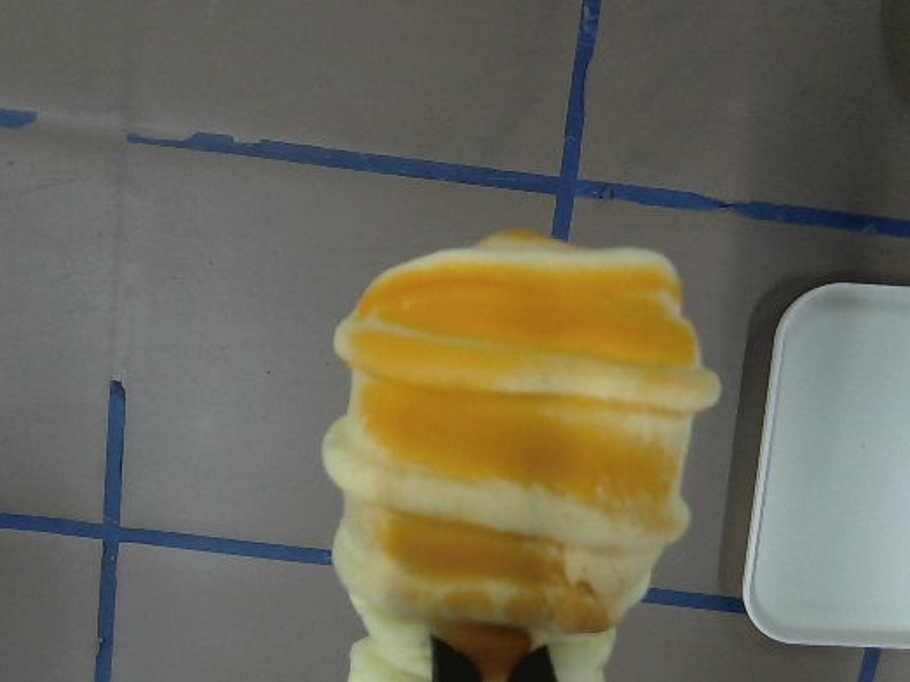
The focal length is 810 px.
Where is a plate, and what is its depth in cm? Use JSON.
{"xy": [863, 559], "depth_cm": 49.7}
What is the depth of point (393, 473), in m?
0.13
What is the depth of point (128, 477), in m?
0.49
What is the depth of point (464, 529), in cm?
12.5
